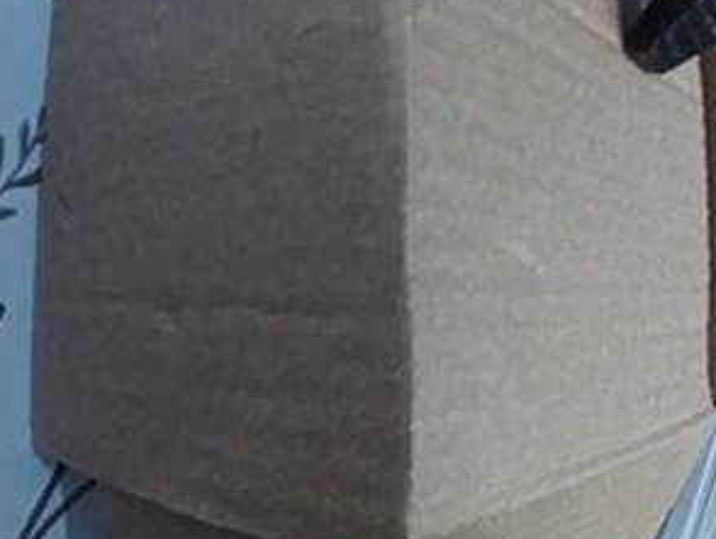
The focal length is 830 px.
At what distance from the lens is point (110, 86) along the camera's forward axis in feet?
0.325

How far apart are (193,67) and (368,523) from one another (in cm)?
5.1

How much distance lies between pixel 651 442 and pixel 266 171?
0.075 m

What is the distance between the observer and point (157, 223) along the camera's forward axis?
91 mm

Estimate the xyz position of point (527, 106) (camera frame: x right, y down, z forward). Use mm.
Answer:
(19, -18, 91)

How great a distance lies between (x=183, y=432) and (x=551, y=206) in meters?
0.048

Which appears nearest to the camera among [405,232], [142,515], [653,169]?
[405,232]

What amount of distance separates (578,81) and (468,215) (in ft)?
0.114

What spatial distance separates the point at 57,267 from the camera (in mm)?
106

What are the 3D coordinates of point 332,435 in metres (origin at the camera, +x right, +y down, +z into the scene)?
(-0.002, 0.015, 0.074)

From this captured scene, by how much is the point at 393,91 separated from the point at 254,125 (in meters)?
0.017

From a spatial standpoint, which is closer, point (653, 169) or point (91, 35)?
point (91, 35)

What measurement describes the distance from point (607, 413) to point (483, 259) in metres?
0.037

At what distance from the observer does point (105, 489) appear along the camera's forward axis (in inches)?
4.13

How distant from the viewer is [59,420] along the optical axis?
0.341 feet

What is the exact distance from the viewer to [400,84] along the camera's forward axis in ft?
0.238

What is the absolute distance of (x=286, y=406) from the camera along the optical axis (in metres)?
0.078

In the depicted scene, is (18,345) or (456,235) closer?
(456,235)

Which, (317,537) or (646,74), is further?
(646,74)

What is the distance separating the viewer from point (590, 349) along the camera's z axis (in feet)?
0.333

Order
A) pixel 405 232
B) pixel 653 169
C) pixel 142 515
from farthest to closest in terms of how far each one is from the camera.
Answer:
pixel 653 169
pixel 142 515
pixel 405 232

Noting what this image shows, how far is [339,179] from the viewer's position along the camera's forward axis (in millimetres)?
75

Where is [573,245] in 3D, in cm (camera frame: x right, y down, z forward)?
(2.6, -0.3, 9.9)
